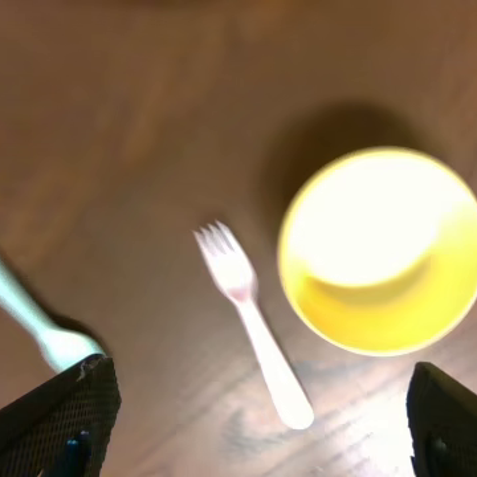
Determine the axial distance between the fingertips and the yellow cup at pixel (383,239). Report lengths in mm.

The gripper's remaining advance to be level with the yellow cup at pixel (383,239) is 186 mm.

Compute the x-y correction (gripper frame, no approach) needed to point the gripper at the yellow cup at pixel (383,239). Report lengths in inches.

Aligning the claw with the yellow cup at pixel (383,239) in the end effector's frame takes 3.2 in to the right and 1.9 in down.

